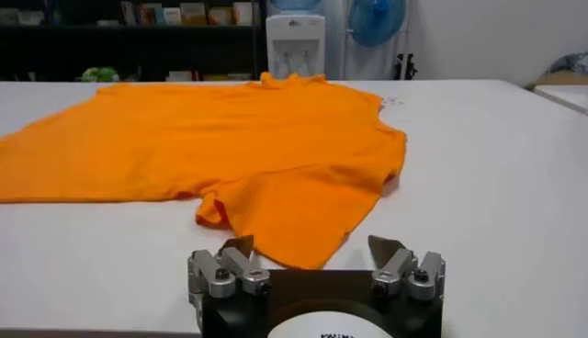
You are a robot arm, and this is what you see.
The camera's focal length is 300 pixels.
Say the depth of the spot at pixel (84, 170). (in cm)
33.4 cm or so.
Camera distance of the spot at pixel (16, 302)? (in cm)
Close to 19.1 cm.
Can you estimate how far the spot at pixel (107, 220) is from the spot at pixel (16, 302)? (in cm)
Roughly 8.2 cm in a straight line.
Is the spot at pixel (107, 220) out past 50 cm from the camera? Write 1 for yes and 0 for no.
0
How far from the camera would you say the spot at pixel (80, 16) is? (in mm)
The depth is 1866 mm.
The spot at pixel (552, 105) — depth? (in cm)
About 51.8 cm.
